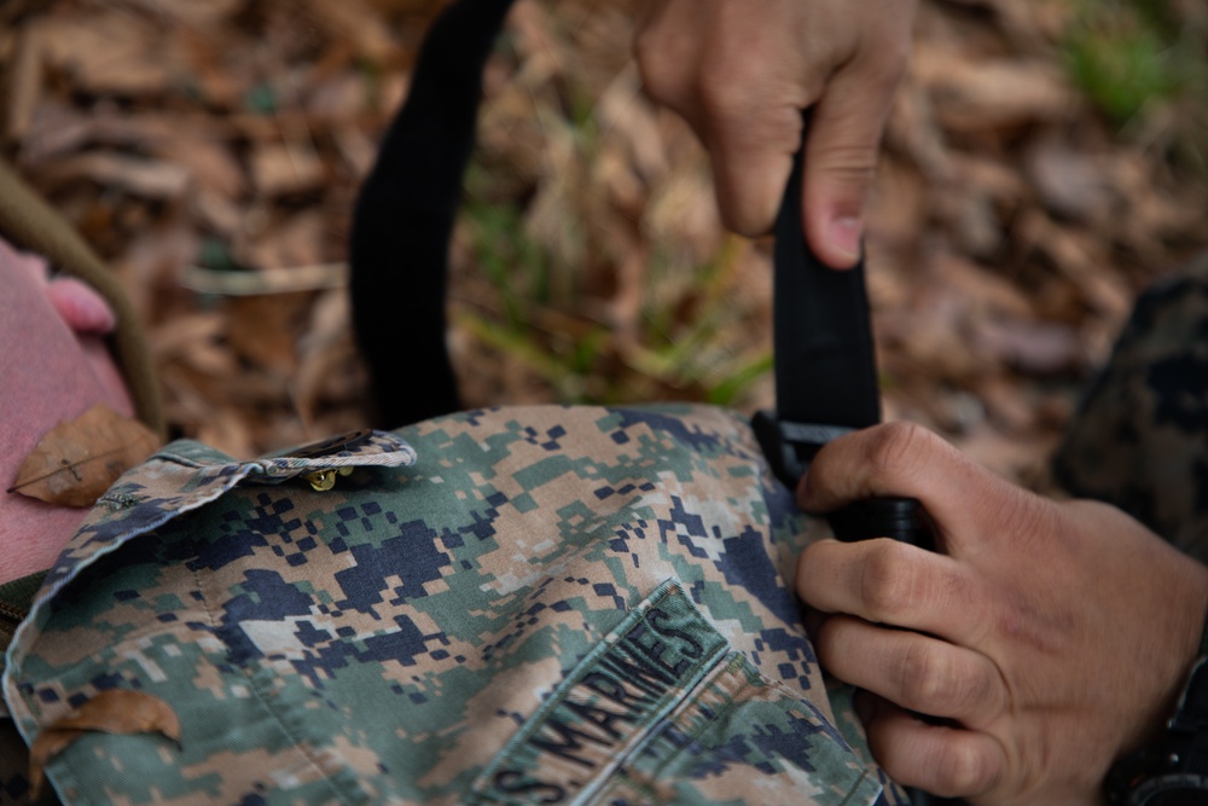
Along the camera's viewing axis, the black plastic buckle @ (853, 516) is 35.4 cm out.
